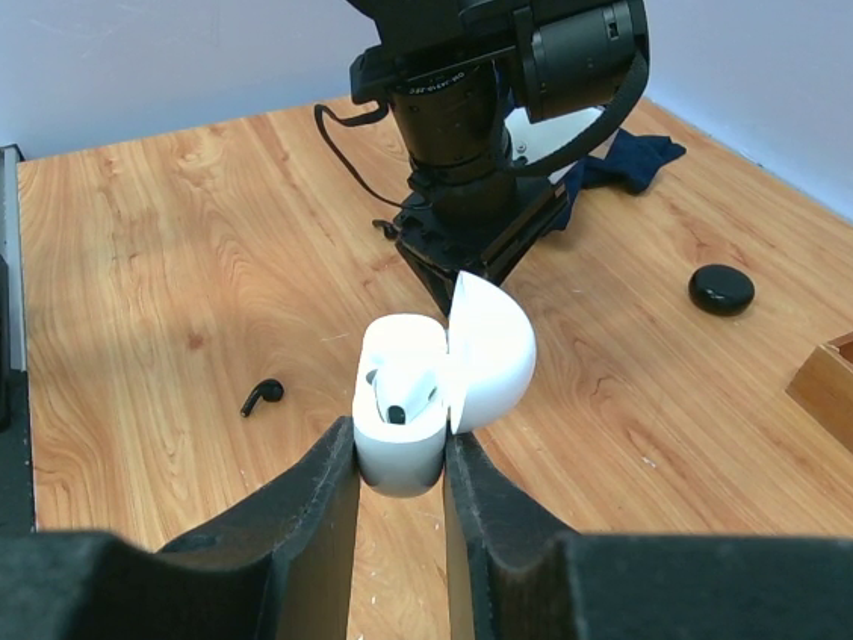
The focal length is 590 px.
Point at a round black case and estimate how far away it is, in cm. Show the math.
Pixel: (722, 289)
Opposite edges: (688, 289), (755, 289)
Apparent span = 755 − 688 = 67 px
Real span ≈ 5.0 cm
Distance from the camera = focal length × real span / apparent span = 590 × 5.0 / 67 = 44.0 cm
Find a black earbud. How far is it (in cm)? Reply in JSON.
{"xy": [262, 395], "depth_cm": 40.0}
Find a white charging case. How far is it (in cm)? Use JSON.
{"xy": [400, 451], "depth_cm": 12.1}
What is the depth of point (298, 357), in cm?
43.1
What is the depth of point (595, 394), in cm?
41.1
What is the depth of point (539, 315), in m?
0.465
